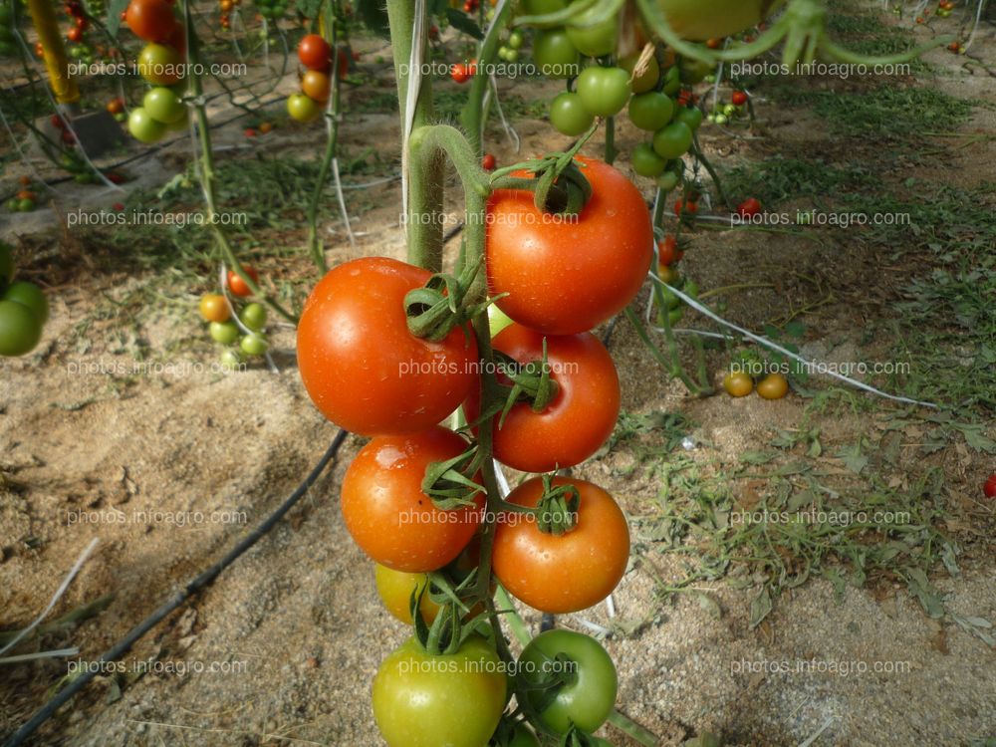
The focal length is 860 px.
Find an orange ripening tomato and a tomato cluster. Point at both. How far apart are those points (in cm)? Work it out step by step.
Orange ripening tomato: pixel (379, 353), depth: about 31.4 cm
Tomato cluster: pixel (232, 328), depth: about 125.6 cm
Difference across the image: about 35.0 cm
Depth difference = 125.6 - 31.4 = 94.2 cm
Total distance = sqrt(difference across the image^2 + depth difference^2) = sqrt(35.0^2 + 94.2^2) = 100.5 cm
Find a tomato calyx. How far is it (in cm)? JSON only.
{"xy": [453, 480], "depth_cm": 35.1}
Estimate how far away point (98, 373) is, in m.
1.29
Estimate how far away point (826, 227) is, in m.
1.58
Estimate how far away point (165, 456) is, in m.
1.13
